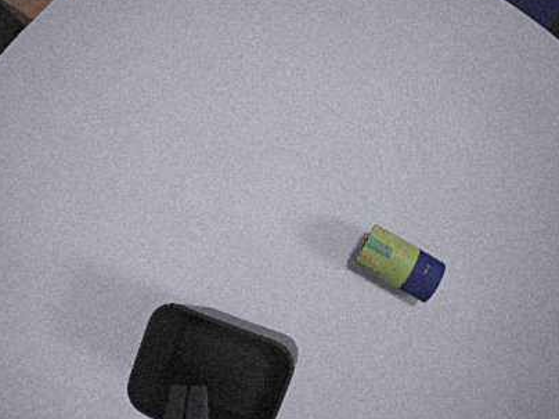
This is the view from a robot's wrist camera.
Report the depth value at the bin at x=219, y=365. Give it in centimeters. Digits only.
26.2
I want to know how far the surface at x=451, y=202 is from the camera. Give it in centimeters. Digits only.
28.7
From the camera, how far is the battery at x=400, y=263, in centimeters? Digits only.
24.5
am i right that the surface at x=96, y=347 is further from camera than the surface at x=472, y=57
no
